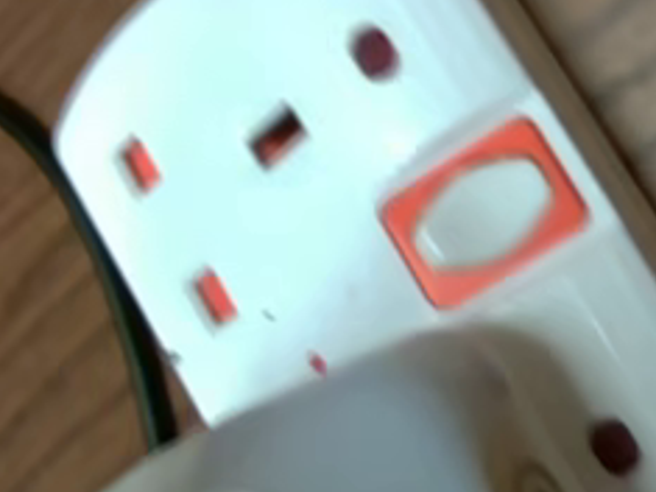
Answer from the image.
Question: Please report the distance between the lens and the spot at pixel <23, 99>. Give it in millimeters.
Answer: 183

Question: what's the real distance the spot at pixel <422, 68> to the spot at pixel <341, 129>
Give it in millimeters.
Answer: 13

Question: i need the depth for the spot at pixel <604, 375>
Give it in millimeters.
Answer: 101

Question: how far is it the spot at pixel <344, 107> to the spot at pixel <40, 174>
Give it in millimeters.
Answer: 89

